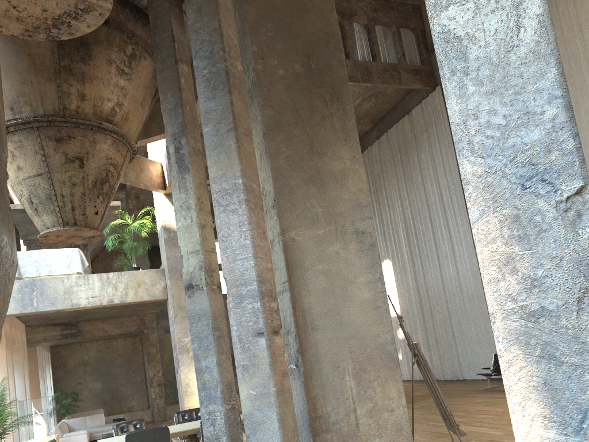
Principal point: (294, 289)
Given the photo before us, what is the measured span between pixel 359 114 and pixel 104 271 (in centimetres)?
1612

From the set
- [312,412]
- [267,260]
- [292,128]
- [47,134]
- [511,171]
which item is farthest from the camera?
[47,134]

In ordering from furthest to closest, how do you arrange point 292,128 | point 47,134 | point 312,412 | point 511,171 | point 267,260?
1. point 47,134
2. point 292,128
3. point 312,412
4. point 267,260
5. point 511,171

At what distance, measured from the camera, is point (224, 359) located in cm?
576

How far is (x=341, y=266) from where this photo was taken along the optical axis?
17.0 feet

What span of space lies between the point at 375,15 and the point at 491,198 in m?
15.6

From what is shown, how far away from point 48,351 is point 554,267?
25.3 meters

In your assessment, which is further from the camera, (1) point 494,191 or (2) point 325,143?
(2) point 325,143

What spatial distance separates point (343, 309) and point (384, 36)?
15.3 meters

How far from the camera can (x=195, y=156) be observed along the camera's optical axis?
605cm

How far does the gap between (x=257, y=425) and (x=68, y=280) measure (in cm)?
851

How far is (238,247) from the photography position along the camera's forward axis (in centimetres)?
409

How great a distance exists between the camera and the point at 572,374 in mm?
1376

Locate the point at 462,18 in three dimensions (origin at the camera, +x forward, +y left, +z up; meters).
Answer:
(1.54, -0.51, 0.83)

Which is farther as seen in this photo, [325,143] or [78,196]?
[78,196]

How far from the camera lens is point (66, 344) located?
2537cm

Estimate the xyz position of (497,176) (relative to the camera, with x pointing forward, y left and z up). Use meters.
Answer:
(1.48, -0.59, 0.33)

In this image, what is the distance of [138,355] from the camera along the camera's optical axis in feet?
87.0

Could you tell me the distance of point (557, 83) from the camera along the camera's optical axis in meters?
1.43

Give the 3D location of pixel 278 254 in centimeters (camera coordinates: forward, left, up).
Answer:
(507, 16, 35)

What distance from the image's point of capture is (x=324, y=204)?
5.23 meters

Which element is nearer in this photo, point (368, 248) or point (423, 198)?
point (368, 248)

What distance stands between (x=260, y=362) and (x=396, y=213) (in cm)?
1446
